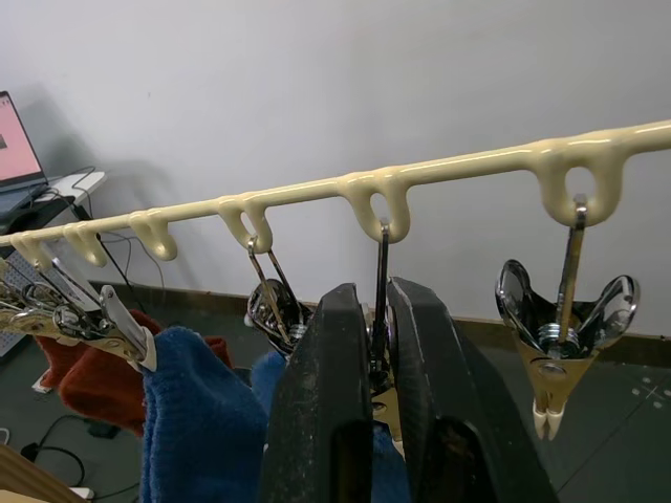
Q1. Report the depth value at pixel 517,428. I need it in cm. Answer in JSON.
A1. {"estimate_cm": 6.1}

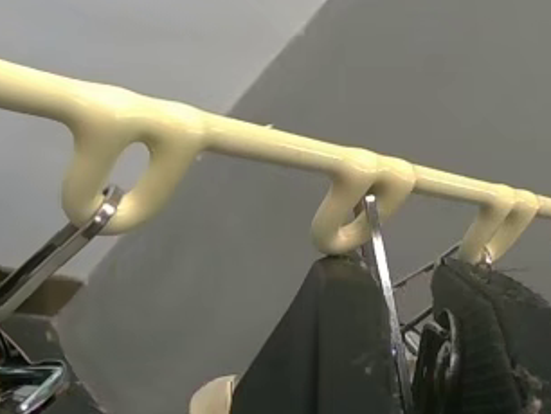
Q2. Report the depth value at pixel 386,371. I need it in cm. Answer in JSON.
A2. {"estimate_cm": 6.7}

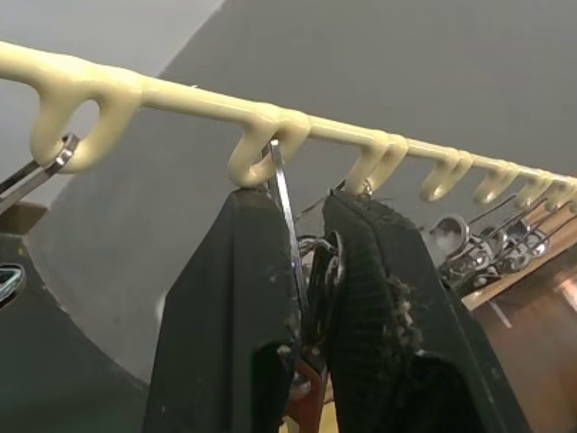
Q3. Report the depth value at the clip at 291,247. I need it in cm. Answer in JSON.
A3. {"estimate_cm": 7.6}

